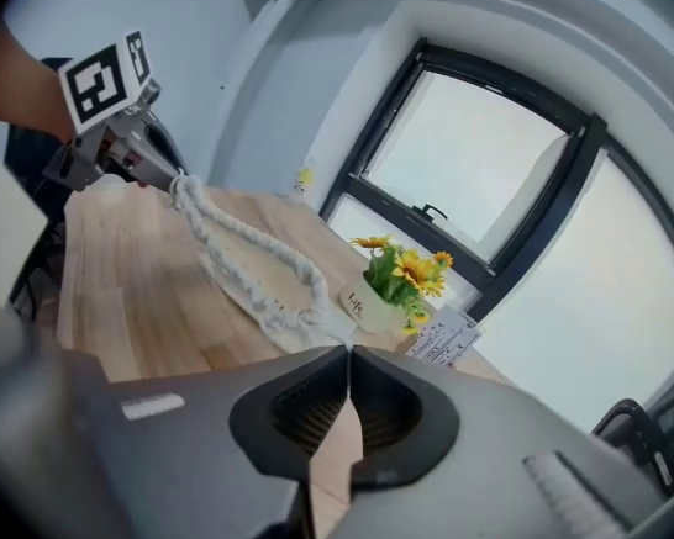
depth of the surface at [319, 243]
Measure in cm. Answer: 55.1 cm
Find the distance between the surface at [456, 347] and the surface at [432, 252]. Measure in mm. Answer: 569 mm
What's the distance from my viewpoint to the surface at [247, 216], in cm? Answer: 47.6 cm
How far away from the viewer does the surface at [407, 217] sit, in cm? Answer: 79.4 cm
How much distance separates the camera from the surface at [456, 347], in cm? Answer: 28.1 cm
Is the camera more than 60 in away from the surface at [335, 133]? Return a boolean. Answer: False
